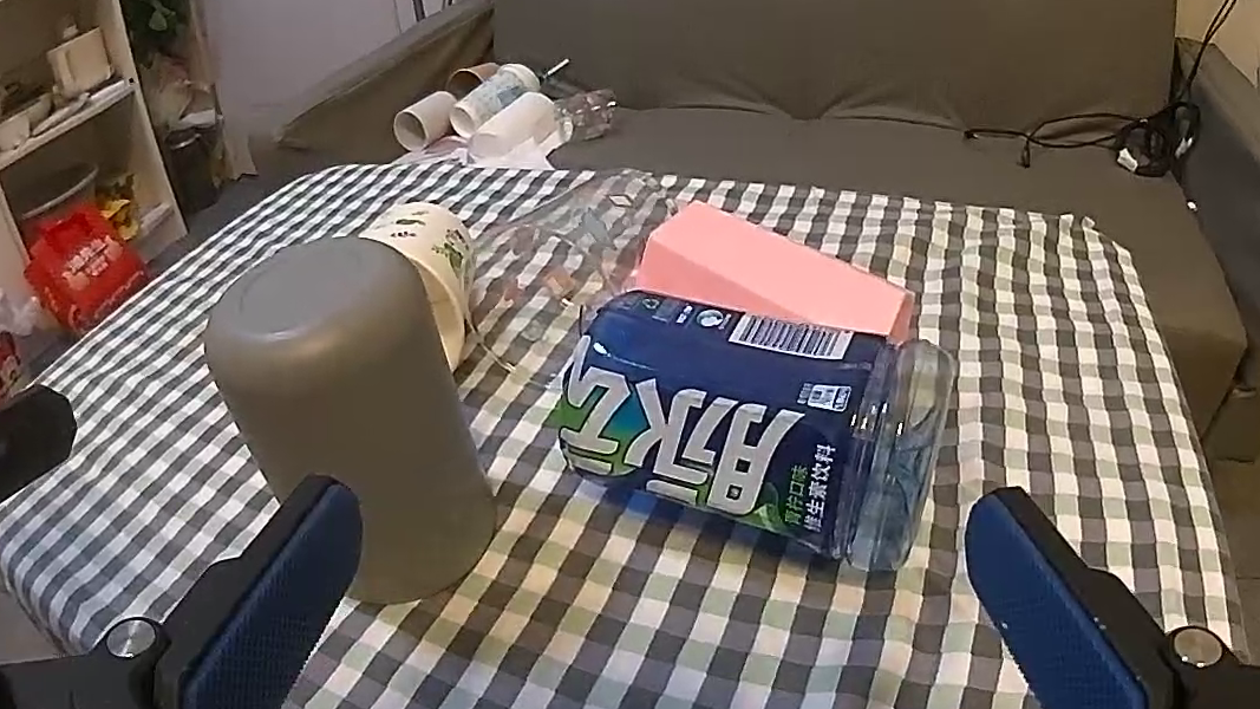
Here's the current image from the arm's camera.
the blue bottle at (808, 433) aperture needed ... 6 centimetres
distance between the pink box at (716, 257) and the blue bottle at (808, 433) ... 10 centimetres
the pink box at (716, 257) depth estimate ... 27 centimetres
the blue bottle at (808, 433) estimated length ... 11 centimetres
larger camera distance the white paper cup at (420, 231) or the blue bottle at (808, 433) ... the white paper cup
